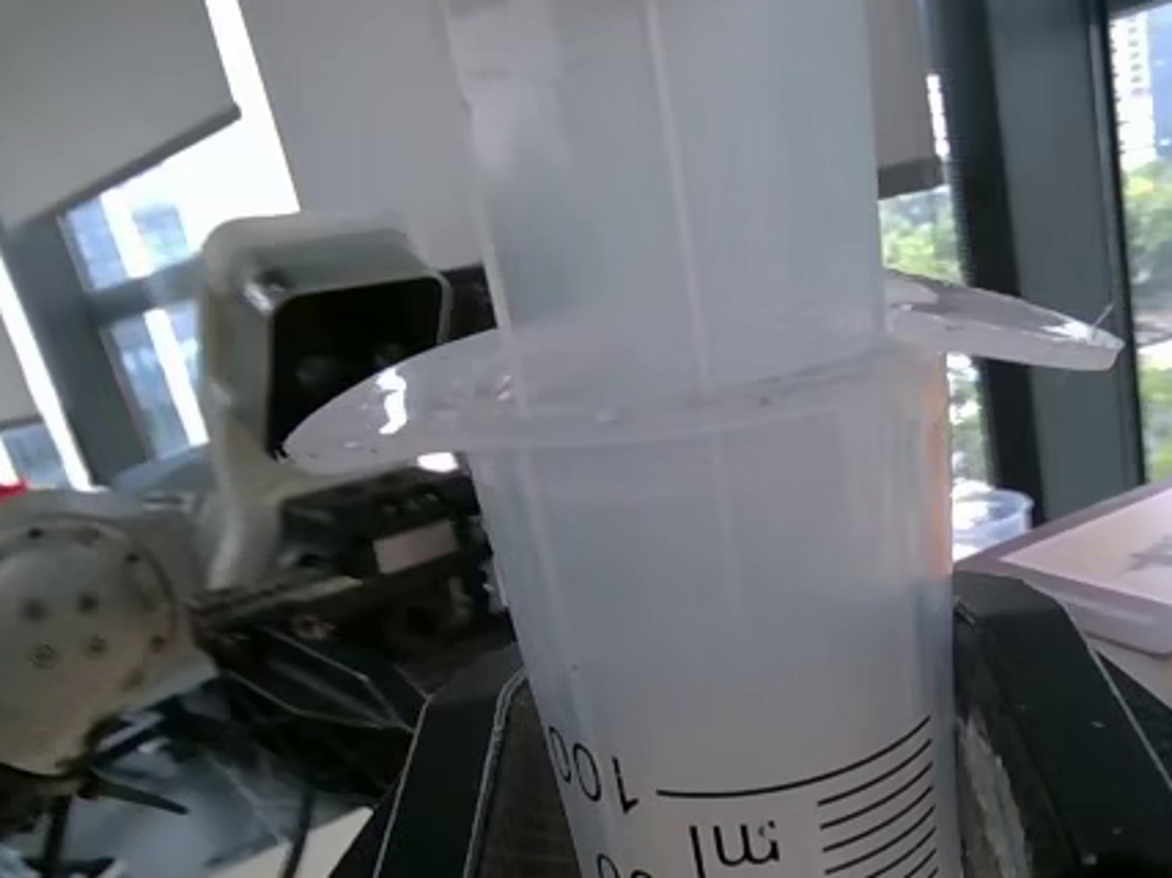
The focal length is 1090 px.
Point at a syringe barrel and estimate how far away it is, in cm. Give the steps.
Pixel: (665, 89)
Edges: (474, 173), (872, 147)
Span in pixels = sqrt((872 - 474)**2 + (173 - 147)**2) = 399 px
Physical span ~ 2.5 cm
Depth = focal length * physical span / span in pixels = 1090 * 2.5 / 399 = 6.8 cm
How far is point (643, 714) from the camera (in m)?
0.076
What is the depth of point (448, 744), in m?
0.077
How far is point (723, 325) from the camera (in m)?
0.068
